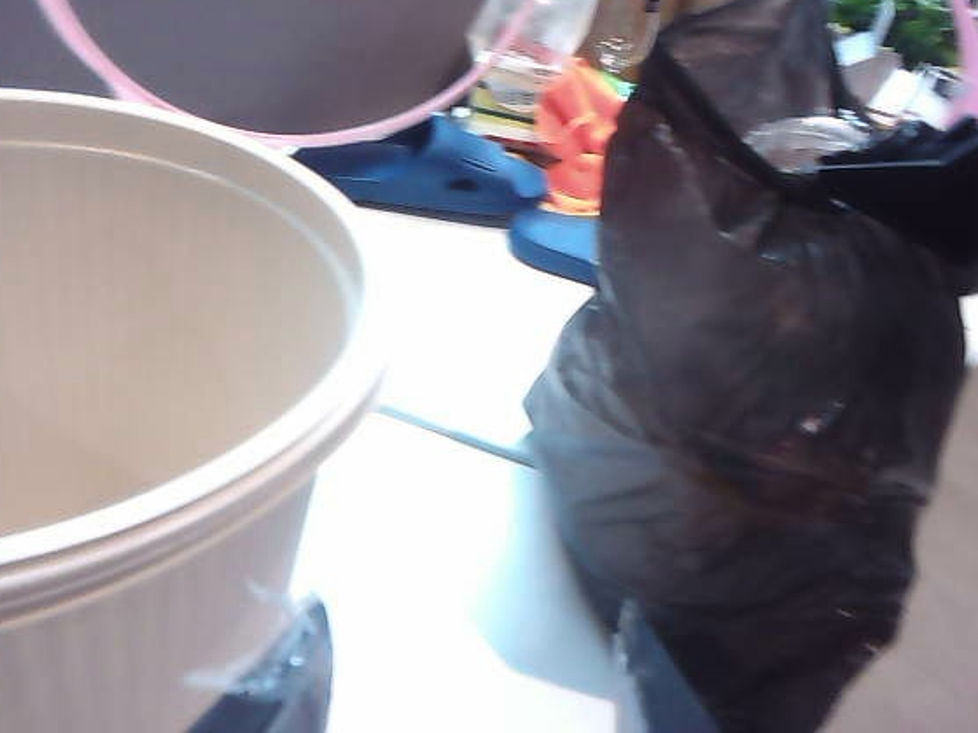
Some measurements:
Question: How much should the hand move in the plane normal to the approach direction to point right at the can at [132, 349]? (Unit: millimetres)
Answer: 194 mm to the left and 121 mm down

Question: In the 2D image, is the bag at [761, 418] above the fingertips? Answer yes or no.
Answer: yes

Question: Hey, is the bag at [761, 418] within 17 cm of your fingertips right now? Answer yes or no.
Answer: no

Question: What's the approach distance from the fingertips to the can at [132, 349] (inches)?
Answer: 10.3 in

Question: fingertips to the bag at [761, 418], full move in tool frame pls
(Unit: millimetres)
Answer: 99 mm to the right, 124 mm down and 212 mm forward

